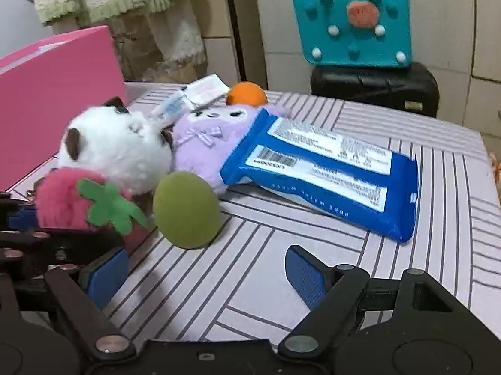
Which side of the blue wipes pack located at (364, 183) is the inner side, facing the green egg-shaped sponge located at (188, 216), in the image, right or left?
Answer:
Left
After swapping the blue wipes pack located at (364, 183) with the green egg-shaped sponge located at (188, 216), is the blue wipes pack located at (364, 183) on the left or right side of the green egg-shaped sponge located at (188, 216), as seen by the camera?
Answer:
Left
